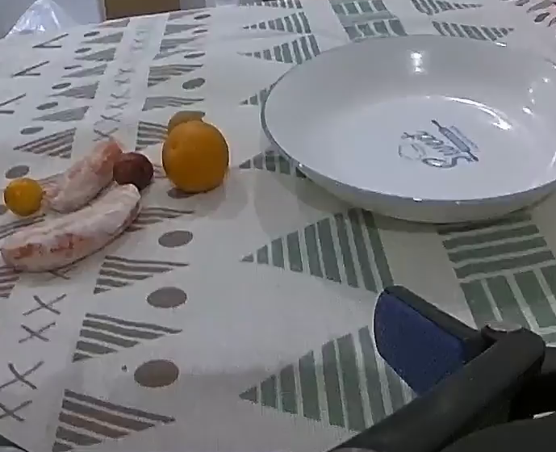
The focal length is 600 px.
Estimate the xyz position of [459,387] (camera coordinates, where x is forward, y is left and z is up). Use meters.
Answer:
(0.079, -0.025, -0.022)

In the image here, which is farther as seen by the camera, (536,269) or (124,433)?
(536,269)

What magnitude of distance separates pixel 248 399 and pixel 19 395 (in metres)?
0.100

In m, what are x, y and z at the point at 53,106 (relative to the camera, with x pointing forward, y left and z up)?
(0.473, 0.187, 0.099)

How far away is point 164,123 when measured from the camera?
431 millimetres

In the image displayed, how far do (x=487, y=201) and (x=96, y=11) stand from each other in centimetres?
183.4

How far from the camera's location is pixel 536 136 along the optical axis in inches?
13.91

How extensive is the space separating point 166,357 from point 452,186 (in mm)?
185

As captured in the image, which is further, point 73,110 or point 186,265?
point 73,110

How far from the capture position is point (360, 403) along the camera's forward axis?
23.3cm

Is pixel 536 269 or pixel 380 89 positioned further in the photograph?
pixel 380 89

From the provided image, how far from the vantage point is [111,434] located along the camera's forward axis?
22.7cm

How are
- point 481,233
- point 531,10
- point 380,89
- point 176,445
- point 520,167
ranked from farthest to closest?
point 531,10 > point 380,89 > point 520,167 > point 481,233 > point 176,445

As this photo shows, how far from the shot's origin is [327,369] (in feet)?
0.817

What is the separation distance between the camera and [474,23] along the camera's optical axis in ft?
1.757

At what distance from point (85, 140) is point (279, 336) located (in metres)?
0.235

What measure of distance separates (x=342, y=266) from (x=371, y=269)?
0.57 inches

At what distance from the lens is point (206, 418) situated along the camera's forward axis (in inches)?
9.20

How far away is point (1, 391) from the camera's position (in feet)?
0.800

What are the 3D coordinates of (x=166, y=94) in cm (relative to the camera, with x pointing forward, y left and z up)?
(46.9, 8.8, 10.5)

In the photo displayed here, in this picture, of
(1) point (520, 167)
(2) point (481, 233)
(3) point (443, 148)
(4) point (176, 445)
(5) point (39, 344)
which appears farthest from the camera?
(3) point (443, 148)

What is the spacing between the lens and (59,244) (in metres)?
0.305

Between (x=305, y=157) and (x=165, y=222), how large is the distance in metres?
0.088
